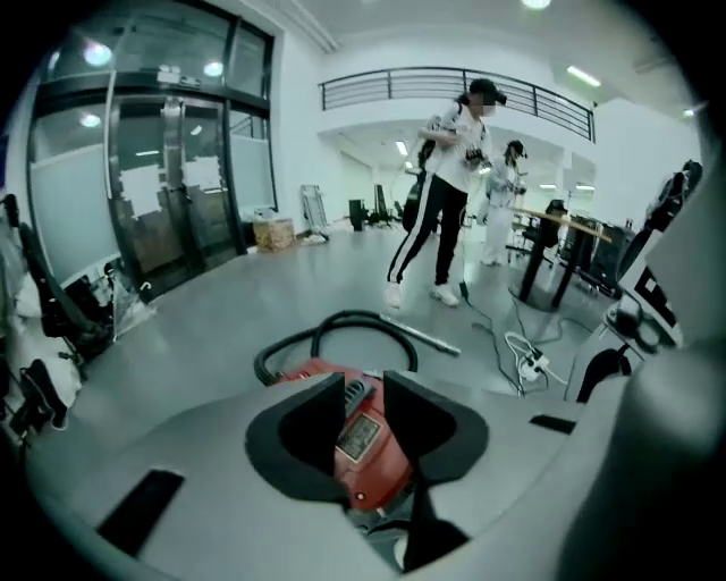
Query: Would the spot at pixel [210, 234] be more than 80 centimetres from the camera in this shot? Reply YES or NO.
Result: YES
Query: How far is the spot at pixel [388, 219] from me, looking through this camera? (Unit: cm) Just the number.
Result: 642
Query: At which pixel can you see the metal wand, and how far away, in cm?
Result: [421, 336], 93 centimetres
